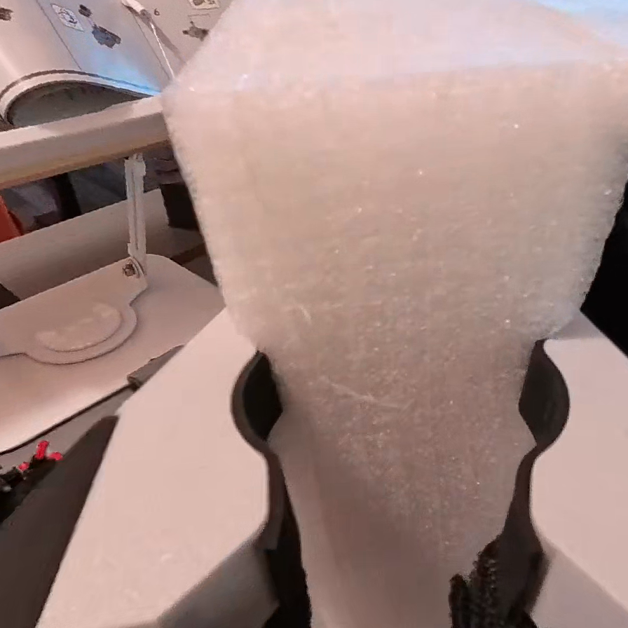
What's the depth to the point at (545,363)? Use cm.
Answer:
9.5 cm.
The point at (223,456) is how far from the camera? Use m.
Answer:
0.085 m.
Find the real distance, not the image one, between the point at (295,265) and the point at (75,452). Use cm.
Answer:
4.3 cm.
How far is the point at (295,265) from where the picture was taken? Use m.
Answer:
0.094 m.
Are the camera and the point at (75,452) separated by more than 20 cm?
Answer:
No.
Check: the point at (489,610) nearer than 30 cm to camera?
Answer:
Yes.
